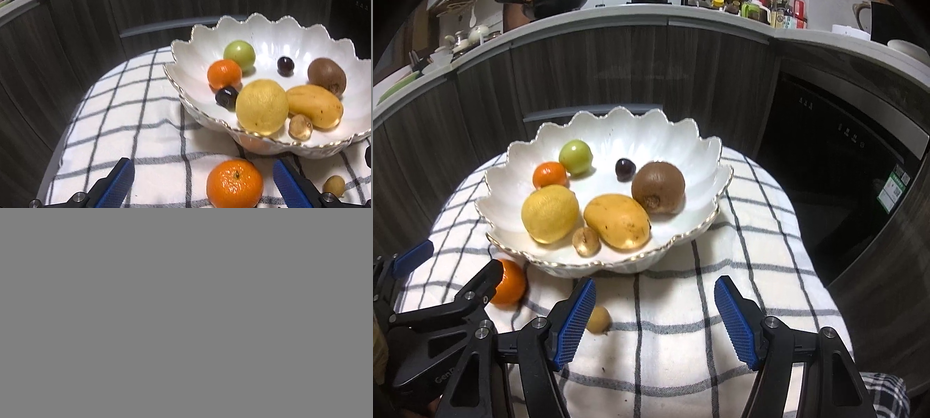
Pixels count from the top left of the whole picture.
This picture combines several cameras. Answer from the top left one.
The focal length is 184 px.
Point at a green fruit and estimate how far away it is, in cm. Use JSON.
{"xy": [239, 54], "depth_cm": 24.9}
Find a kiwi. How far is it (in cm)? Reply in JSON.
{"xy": [327, 76], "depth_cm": 18.8}
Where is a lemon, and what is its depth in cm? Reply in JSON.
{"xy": [262, 107], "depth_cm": 15.8}
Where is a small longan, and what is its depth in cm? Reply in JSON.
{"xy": [334, 185], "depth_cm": 12.6}
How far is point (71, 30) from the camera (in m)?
0.700
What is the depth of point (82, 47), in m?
0.778
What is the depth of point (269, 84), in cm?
17.1
